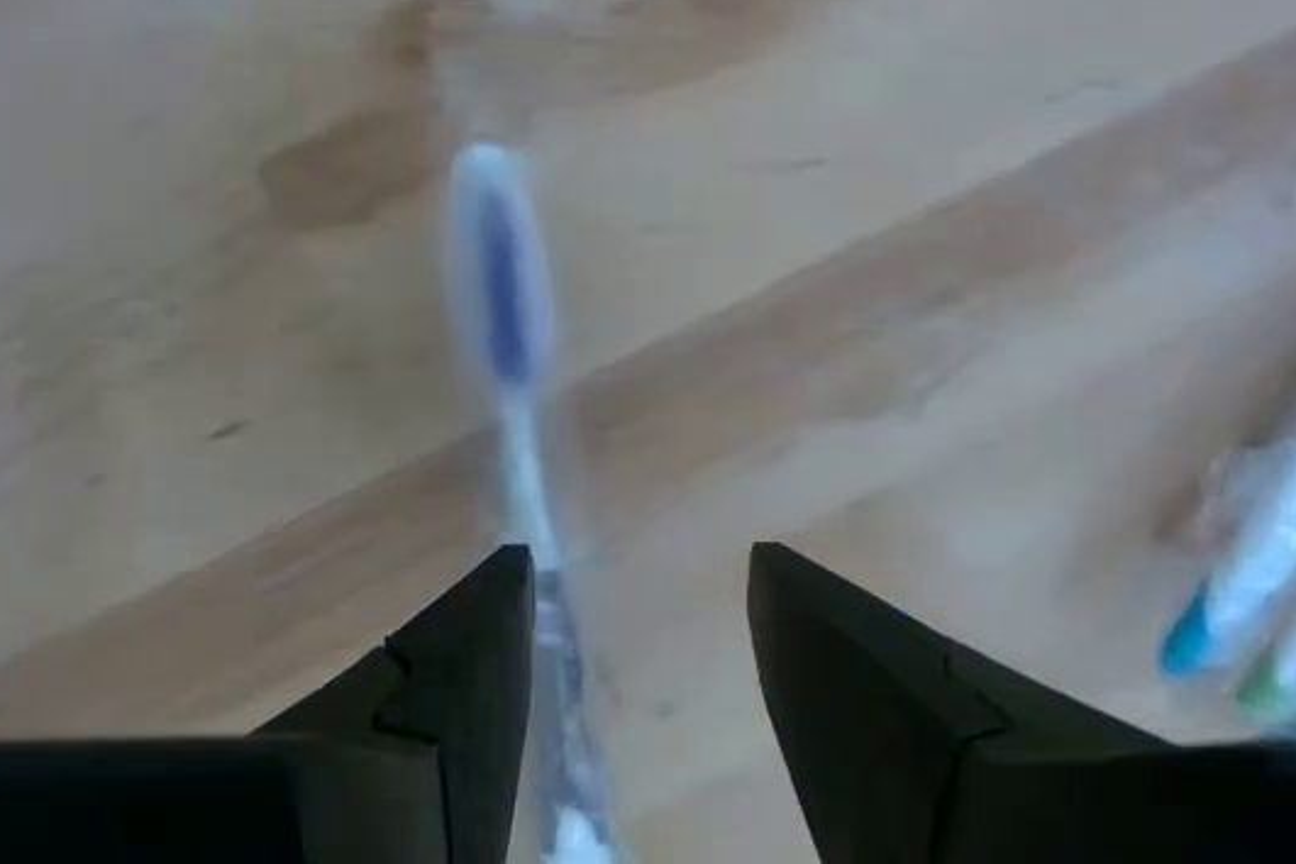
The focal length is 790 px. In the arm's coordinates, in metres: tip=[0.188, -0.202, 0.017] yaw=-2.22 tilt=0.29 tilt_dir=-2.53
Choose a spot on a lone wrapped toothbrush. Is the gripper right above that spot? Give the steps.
Lone wrapped toothbrush: at (506, 352)
Where the gripper would land: (585, 491)
Gap right in the picture ≈ -0.012 m
Gap up in the picture ≈ 0.025 m
Picture right, in the arm's axes = (cos(yaw), sin(yaw)) = (cos(-2.22), sin(-2.22)) = (-0.605, -0.797)
Picture up, in the arm's axes = (-sin(yaw), cos(yaw)) = (0.797, -0.605)
Move = gap right · picture right + gap up · picture up = -0.012 · (-0.605, -0.797) + 0.025 · (0.797, -0.605) = (0.027, -0.006) m
Target = tip + move = (0.188, -0.202) + (0.027, -0.006) = (0.215, -0.208) m
Distance to move = √(0.027² + (-0.006)²) = 0.028 m
Lined up (within 0.02 m)? 0.028 ≥ 0.02, so no
